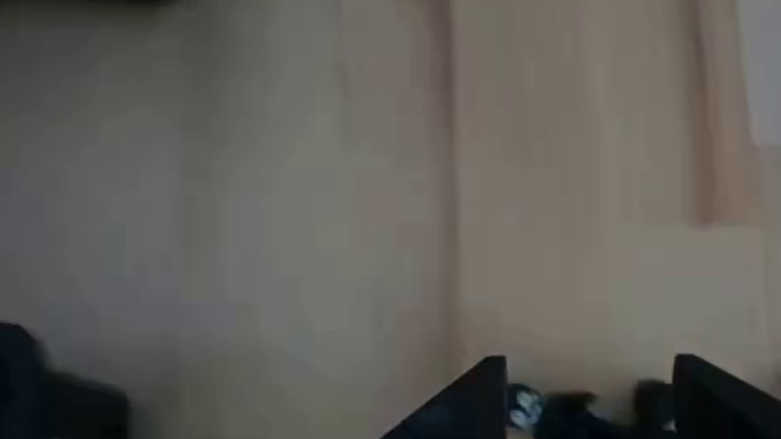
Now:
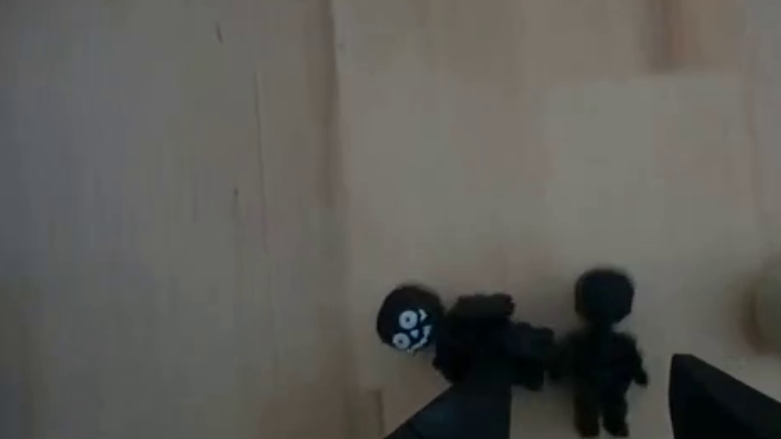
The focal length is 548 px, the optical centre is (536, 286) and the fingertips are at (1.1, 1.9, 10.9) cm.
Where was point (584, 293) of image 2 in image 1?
[644, 397]
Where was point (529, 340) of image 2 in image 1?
[602, 432]
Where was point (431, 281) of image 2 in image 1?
[528, 380]
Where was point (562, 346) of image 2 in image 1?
[624, 436]
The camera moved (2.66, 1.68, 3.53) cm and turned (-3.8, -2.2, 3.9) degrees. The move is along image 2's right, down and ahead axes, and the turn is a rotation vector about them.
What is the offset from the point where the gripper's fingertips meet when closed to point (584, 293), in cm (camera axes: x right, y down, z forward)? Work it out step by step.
Match in image 1: (644, 397)
Lens distortion: small
With the camera's turn undone = (644, 397) rotated by (3.8, 2.2, -3.9) degrees = (671, 352)
Disparity in x = 671 − 584 = 87 px
Pixels from centre = 671 − 536 = 135 px
Depth = (focal length × move right − pixels from centre × move ahead) ÷ disparity = (548 × 2.66 − 135 × 3.53) ÷ 87 = (1457.68 − 476.55) ÷ 87 = 981.13 ÷ 87 = 11.3 cm
Right of the camera = (x − centre x) × depth ÷ focal length = (584 − 536) × 11.3 ÷ 548 = 1.0 cm
Down from the camera = (y − centre y) × depth ÷ focal length = (293 − 286) × 11.3 ÷ 548 = 0.1 cm
From the fingertips = (right, down, depth) − fingertips = (1.0, 0.1, 11.3) − (1.1, 1.9, 10.9) = (-0.1, -1.8, 0.4) cm
Between the fingers? maybe
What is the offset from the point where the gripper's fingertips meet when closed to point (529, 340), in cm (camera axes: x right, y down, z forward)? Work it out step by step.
Match in image 1: (602, 432)
Lens distortion: small
With the camera's turn undone = (602, 432) rotated by (3.8, 2.2, -3.9) degrees = (631, 389)
Disparity in x = 631 − 529 = 102 px
Pixels from centre = 631 − 536 = 95 px
Depth = (focal length × move right − pixels from centre × move ahead) ÷ disparity = (548 × 2.66 − 95 × 3.53) ÷ 102 = (1457.68 − 335.35) ÷ 102 = 1122.33 ÷ 102 = 11.0 cm
Right of the camera = (x − centre x) × depth ÷ focal length = (529 − 536) × 11.0 ÷ 548 = -0.1 cm
Down from the camera = (y − centre y) × depth ÷ focal length = (340 − 286) × 11.0 ÷ 548 = 1.1 cm
From the fingertips = (right, down, depth) − fingertips = (-0.1, 1.1, 11.0) − (1.1, 1.9, 10.9) = (-1.2, -0.8, 0.1) cm
Between the fingers? yes
